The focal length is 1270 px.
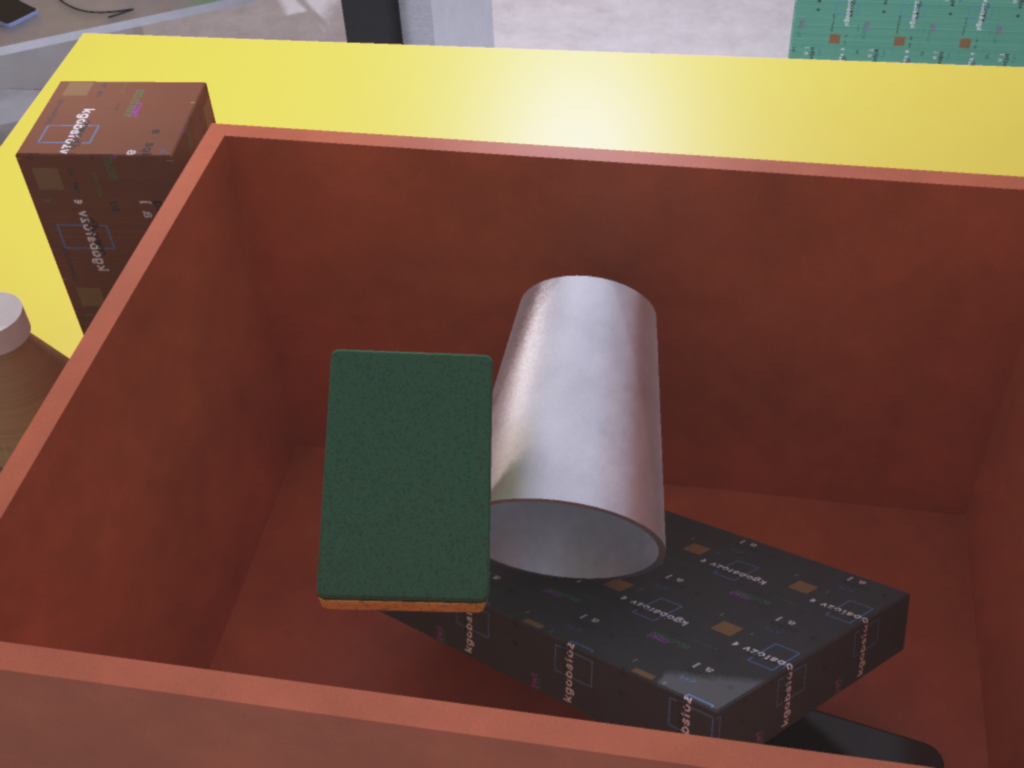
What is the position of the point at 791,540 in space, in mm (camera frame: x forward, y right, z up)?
(689, 151, -85)

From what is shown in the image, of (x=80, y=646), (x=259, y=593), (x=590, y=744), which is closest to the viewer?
(x=590, y=744)

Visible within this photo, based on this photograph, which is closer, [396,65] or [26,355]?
[26,355]

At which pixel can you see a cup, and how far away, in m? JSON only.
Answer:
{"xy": [578, 435], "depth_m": 0.504}

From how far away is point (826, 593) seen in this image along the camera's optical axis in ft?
1.823

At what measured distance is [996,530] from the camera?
0.620 m

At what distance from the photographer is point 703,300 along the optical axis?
2.035 ft

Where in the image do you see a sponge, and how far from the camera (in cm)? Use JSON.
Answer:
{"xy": [407, 482], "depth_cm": 47.3}

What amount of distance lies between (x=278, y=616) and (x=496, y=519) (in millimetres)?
170

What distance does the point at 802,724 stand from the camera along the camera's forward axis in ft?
1.973

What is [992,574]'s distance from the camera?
0.619 metres

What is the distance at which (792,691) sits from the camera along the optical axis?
49.7 centimetres

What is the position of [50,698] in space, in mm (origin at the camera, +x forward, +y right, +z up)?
(403, -146, -100)

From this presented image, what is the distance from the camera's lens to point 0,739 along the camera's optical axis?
1.414 feet

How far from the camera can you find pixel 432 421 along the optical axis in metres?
0.482

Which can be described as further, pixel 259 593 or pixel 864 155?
pixel 864 155

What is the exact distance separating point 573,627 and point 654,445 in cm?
8.2

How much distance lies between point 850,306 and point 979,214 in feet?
0.247

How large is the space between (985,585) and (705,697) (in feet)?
0.763
